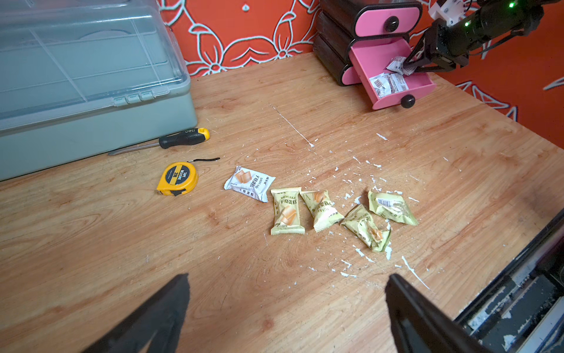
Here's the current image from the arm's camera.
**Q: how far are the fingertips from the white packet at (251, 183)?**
The fingertips are 26.5 centimeters from the white packet at (251, 183).

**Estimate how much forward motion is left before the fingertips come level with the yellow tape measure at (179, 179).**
Still 24.1 centimeters.

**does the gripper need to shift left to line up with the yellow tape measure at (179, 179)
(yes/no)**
Yes

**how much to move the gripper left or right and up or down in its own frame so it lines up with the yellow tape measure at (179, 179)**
Aligning the claw with the yellow tape measure at (179, 179) in the end effector's frame takes 18.4 centimeters to the left and 8.1 centimeters down.

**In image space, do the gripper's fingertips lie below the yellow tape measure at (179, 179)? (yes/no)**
Yes.

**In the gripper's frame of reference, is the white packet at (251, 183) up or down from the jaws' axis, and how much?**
The TCP, moving up or down in the gripper's frame to center on the white packet at (251, 183), needs to go 8.9 centimeters down.

